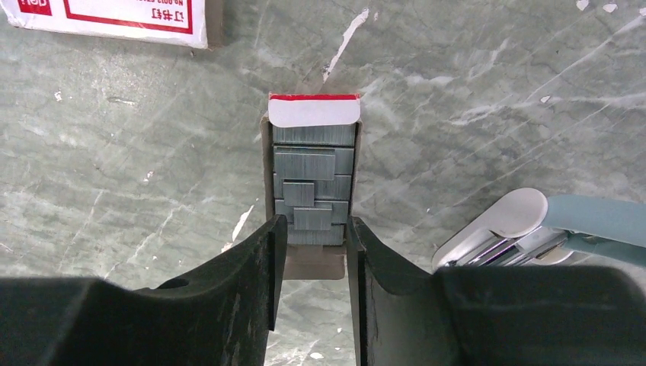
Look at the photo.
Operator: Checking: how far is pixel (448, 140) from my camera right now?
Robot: Approximately 5.8 in.
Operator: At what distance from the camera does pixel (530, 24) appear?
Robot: Approximately 4.9 in.
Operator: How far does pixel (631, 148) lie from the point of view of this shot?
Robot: Approximately 5.9 in.
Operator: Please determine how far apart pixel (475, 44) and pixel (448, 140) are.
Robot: Approximately 1.6 in.
